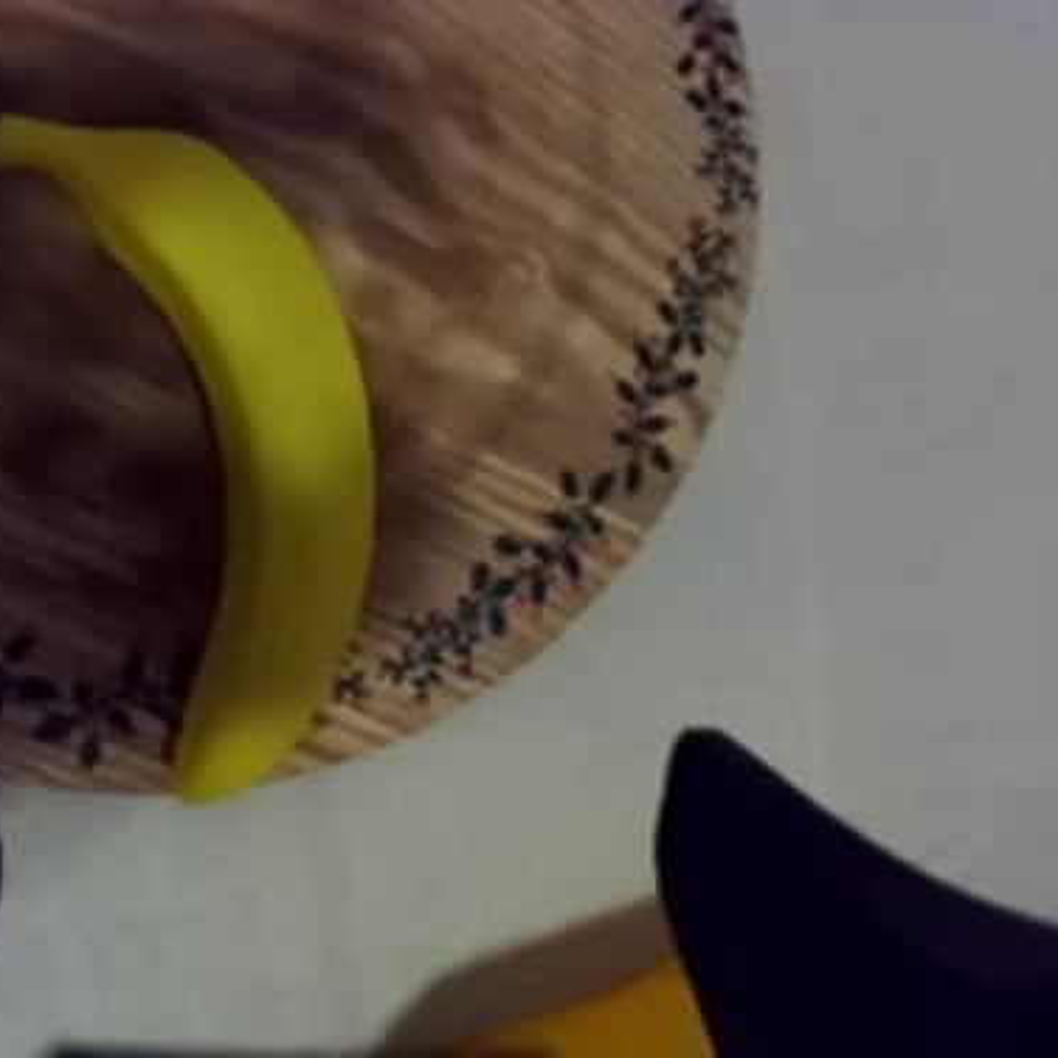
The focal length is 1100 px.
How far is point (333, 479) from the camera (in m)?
0.21
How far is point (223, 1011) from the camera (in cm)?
26.2
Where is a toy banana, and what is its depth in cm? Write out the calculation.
Position in the image: (282, 479)
Edge pixels: (135, 130), (310, 727)
Apparent size = sqrt((310 - 135)^2 + (727 - 130)^2) = 622 px
Actual size: about 12.5 cm
Distance = focal length * actual size / apparent size = 1100 * 12.5 / 622 = 22.1 cm
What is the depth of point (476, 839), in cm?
28.4
